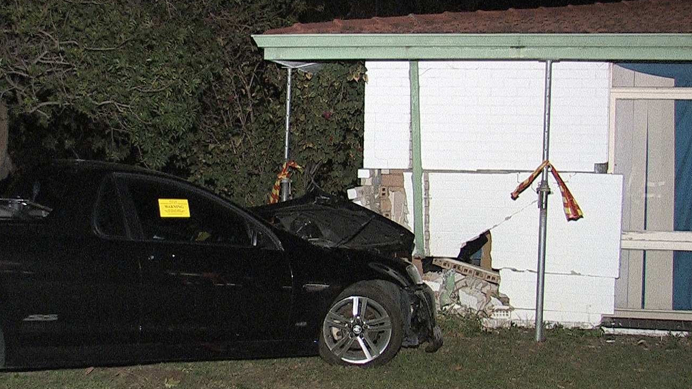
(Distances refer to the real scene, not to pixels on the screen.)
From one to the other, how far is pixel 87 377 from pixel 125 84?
3072 mm

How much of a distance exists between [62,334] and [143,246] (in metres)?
0.84

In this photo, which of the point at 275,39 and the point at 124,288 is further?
the point at 275,39

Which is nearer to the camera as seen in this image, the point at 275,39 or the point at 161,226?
the point at 161,226

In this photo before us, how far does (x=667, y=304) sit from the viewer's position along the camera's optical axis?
983 centimetres

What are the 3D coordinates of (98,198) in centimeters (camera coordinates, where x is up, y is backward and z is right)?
(-3, -700, -177)

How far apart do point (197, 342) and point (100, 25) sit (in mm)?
3467

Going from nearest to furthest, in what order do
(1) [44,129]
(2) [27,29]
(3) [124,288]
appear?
(3) [124,288], (2) [27,29], (1) [44,129]

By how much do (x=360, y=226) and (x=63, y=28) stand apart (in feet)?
10.7

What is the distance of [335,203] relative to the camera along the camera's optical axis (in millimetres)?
9088

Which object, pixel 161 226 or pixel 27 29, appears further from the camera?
pixel 27 29

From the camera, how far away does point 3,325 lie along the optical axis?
6.53m

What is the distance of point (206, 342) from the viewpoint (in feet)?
23.7

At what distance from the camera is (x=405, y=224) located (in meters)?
9.71

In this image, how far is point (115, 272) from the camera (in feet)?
22.4

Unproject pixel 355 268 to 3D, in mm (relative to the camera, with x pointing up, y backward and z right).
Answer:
(-584, -7843, 70)

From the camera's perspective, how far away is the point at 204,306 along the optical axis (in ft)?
23.5

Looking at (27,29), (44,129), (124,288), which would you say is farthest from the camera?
(44,129)

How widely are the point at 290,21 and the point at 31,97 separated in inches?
158

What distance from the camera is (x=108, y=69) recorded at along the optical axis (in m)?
9.19

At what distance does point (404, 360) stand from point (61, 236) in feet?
9.95

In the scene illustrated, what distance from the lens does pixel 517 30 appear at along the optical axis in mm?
9324

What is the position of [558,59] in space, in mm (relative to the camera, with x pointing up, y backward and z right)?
(1251, -9329, 1967)
